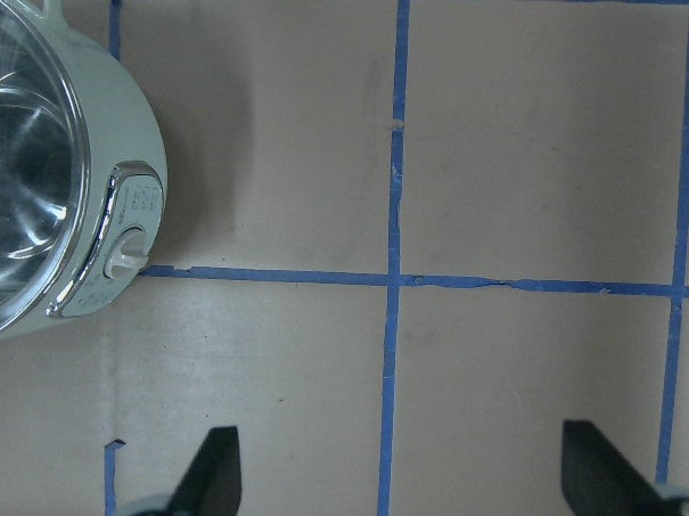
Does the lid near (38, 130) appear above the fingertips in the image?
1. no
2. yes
2
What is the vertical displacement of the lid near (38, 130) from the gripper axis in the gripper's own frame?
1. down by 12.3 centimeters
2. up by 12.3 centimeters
2
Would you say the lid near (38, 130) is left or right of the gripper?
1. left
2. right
1
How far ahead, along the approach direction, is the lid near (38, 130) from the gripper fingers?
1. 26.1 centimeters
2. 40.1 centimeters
1
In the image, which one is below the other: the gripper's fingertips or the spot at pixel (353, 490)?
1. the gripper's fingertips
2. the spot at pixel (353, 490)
2
